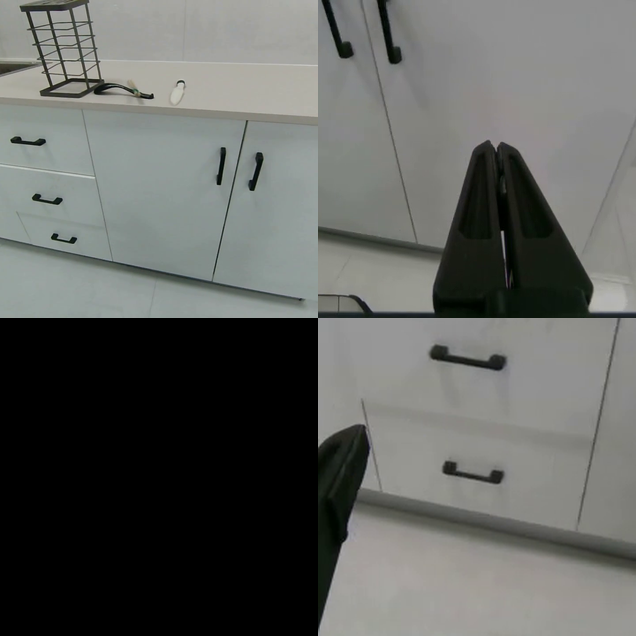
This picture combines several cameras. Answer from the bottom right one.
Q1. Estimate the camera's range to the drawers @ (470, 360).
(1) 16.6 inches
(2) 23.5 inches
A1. 2

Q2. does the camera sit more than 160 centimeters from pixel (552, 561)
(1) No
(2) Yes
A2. 1

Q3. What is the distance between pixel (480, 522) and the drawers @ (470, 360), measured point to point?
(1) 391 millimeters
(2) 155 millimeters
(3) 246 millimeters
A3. 1

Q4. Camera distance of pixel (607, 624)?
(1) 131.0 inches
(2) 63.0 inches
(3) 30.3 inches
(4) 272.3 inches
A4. 3

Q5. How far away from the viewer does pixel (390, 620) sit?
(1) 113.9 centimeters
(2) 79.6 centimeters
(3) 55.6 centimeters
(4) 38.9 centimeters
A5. 2

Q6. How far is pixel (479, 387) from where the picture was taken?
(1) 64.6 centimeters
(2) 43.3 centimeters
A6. 1

